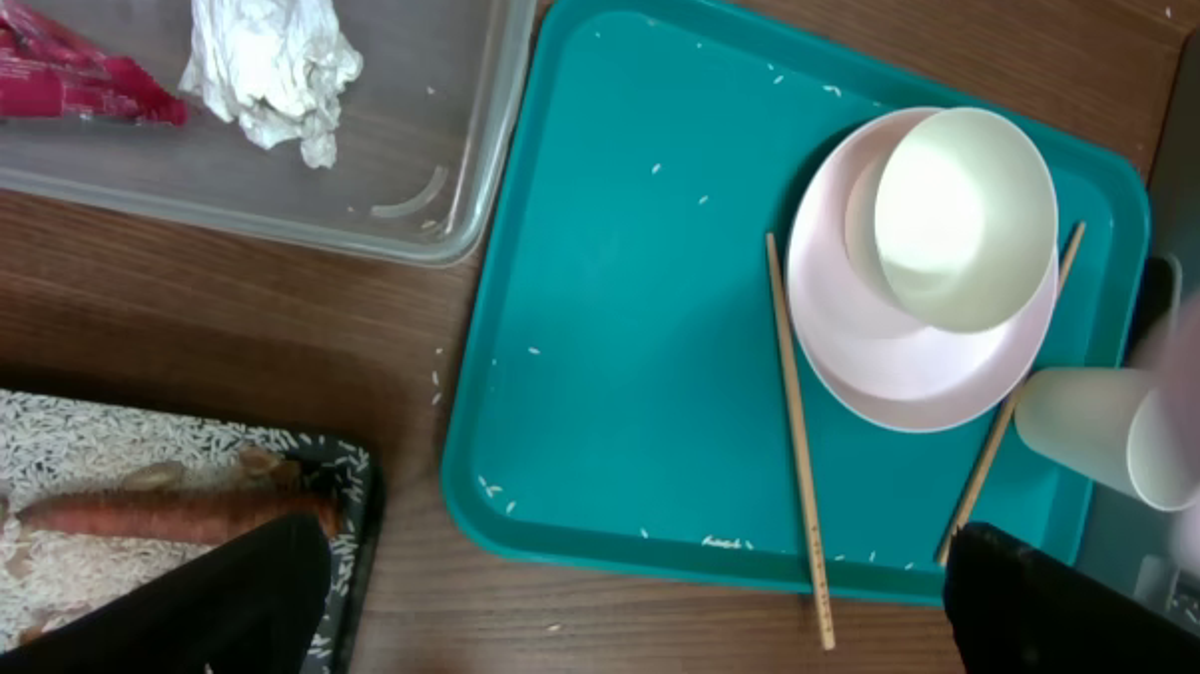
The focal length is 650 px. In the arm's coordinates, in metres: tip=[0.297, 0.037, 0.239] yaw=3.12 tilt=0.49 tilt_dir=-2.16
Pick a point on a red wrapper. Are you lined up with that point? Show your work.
Red wrapper: pixel (64, 82)
Spot straight below the gripper: (505, 359)
Error right in the picture ≈ -0.172 m
Error up in the picture ≈ 0.115 m
Picture right, in the arm's axes = (cos(yaw), sin(yaw)) = (cos(3.12), sin(3.12)) = (-1.000, 0.022)
Picture up, in the arm's axes = (-sin(yaw), cos(yaw)) = (-0.022, -1.000)
Move = error right × picture right + error up × picture up = -0.172 × (-1.000, 0.022) + 0.115 × (-0.022, -1.000) = (0.169, -0.119) m
Goal = tip + move = (0.297, 0.037) + (0.169, -0.119) = (0.466, -0.082) m
Distance to move = √(0.169² + (-0.119)²) = 0.207 m
Lined up (within 0.02 m)? 0.207 ≥ 0.02, so no
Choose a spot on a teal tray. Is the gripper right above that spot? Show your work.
Teal tray: pixel (618, 457)
Spot straight below the gripper: (505, 359)
Error right in the picture ≈ 0.060 m
Error up in the picture ≈ -0.055 m
Picture right, in the arm's axes = (cos(yaw), sin(yaw)) = (cos(3.12), sin(3.12)) = (-1.000, 0.022)
Picture up, in the arm's axes = (-sin(yaw), cos(yaw)) = (-0.022, -1.000)
Move = error right × picture right + error up × picture up = 0.060 × (-1.000, 0.022) + (-0.055) × (-0.022, -1.000) = (-0.059, 0.056) m
Goal = tip + move = (0.297, 0.037) + (-0.059, 0.056) = (0.238, 0.093) m
Distance to move = √((-0.059)² + 0.056²) = 0.081 m
Lined up (within 0.02 m)? 0.081 ≥ 0.02, so no
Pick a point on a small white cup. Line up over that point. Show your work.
Small white cup: pixel (1091, 423)
Spot straight below the gripper: (505, 359)
Error right in the picture ≈ 0.318 m
Error up in the picture ≈ -0.035 m
Picture right, in the arm's axes = (cos(yaw), sin(yaw)) = (cos(3.12), sin(3.12)) = (-1.000, 0.022)
Picture up, in the arm's axes = (-sin(yaw), cos(yaw)) = (-0.022, -1.000)
Move = error right × picture right + error up × picture up = 0.318 × (-1.000, 0.022) + (-0.035) × (-0.022, -1.000) = (-0.317, 0.042) m
Goal = tip + move = (0.297, 0.037) + (-0.317, 0.042) = (-0.020, 0.079) m
Distance to move = √((-0.317)² + 0.042²) = 0.320 m
Lined up already (within 0.02 m)? 0.320 ≥ 0.02, so no
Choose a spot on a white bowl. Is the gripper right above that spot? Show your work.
White bowl: pixel (963, 228)
Spot straight below the gripper: (505, 359)
Error right in the picture ≈ 0.268 m
Error up in the picture ≈ 0.076 m
Picture right, in the arm's axes = (cos(yaw), sin(yaw)) = (cos(3.12), sin(3.12)) = (-1.000, 0.022)
Picture up, in the arm's axes = (-sin(yaw), cos(yaw)) = (-0.022, -1.000)
Move = error right × picture right + error up × picture up = 0.268 × (-1.000, 0.022) + 0.076 × (-0.022, -1.000) = (-0.270, -0.070) m
Goal = tip + move = (0.297, 0.037) + (-0.270, -0.070) = (0.027, -0.033) m
Distance to move = √((-0.270)² + (-0.070)²) = 0.279 m
Lined up (within 0.02 m)? 0.279 ≥ 0.02, so no
